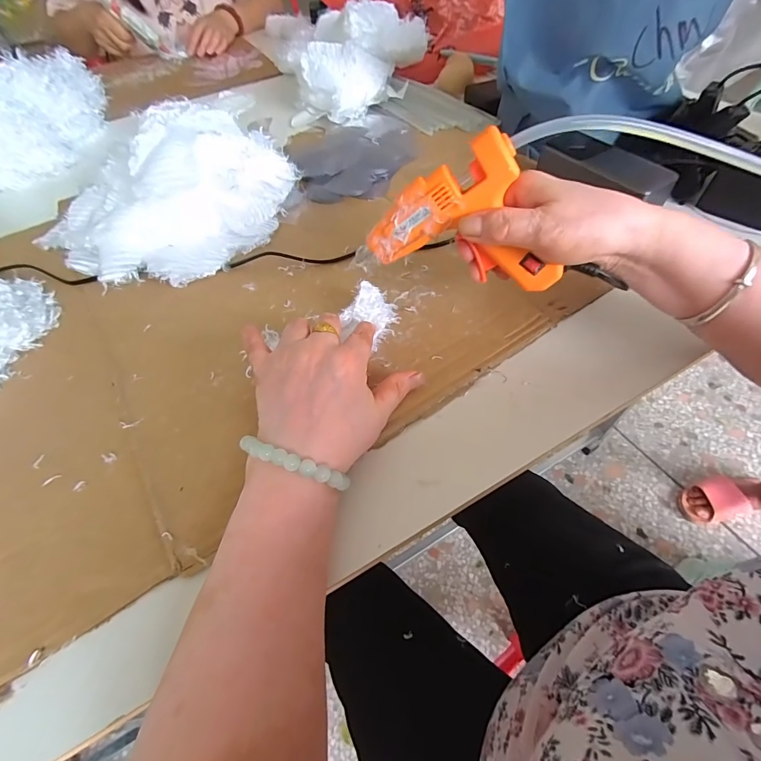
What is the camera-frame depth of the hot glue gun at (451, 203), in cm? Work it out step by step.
Opposite edges: (367, 239), (563, 271)
Actual span across the view ~ 14.1 cm
Span in pixels = sqrt((563 - 367)**2 + (271 - 239)**2) = 199 px
Focal length ~ 390 px
Distance = focal length * actual span / span in pixels = 390 * 14.1 / 199 = 27.6 cm
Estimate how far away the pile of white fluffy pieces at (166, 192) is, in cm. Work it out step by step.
Opposite edges: (229, 101), (82, 274)
Actual span across the view ~ 24.4 cm
Span in pixels = sqrt((229 - 82)**2 + (274 - 101)**2) = 227 px
Distance = focal length * actual span / span in pixels = 390 * 24.4 / 227 = 41.9 cm
